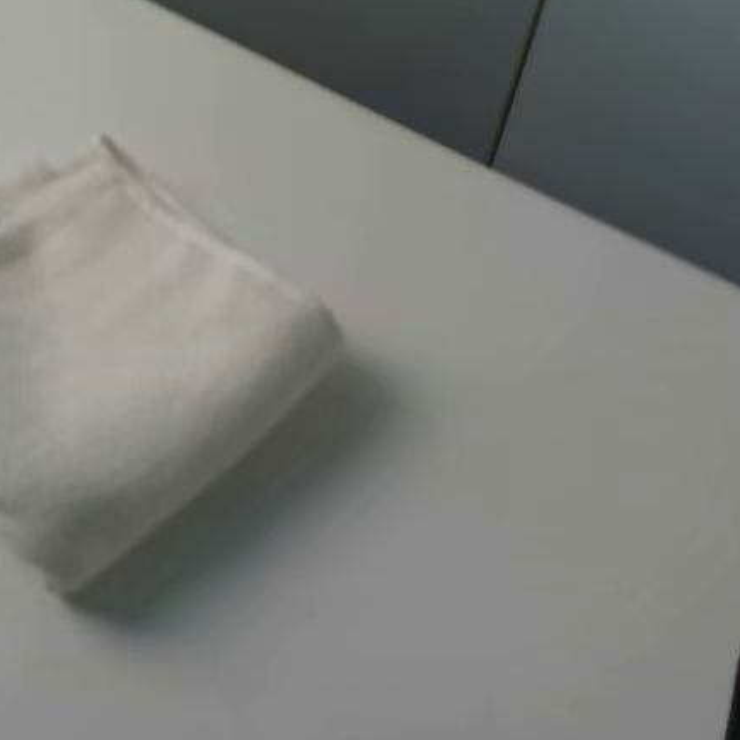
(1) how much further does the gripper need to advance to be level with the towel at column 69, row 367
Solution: Around 30.6 cm
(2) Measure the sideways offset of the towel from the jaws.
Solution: 9.6 cm to the left
